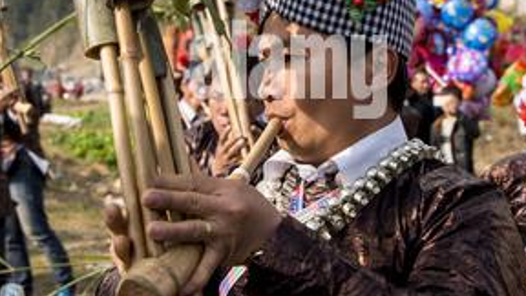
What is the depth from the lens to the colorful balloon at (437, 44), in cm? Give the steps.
Opposite edges: (437, 31), (437, 54)
Physical span parallel to the image plane ≈ 26.1 cm
Span in pixels = 54 − 31 = 23 px
Focal length ≈ 840 px
Distance from the camera = focal length × physical span / span in pixels = 840 × 26.1 / 23 = 953.2 cm
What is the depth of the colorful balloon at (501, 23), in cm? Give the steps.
Opposite edges: (492, 9), (509, 32)
Physical span parallel to the image plane ≈ 35.9 cm
Span in pixels = √((509 − 492)² + (32 − 9)²) = 29 px
Distance from the camera = focal length × physical span / span in pixels = 840 × 35.9 / 29 = 1039.9 cm
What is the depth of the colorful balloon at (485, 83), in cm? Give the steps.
Opposite edges: (494, 72), (477, 96)
Physical span parallel to the image plane ≈ 32.0 cm
Span in pixels = √((494 − 477)² + (96 − 72)²) = 29 px
Distance from the camera = focal length × physical span / span in pixels = 840 × 32.0 / 29 = 926.9 cm
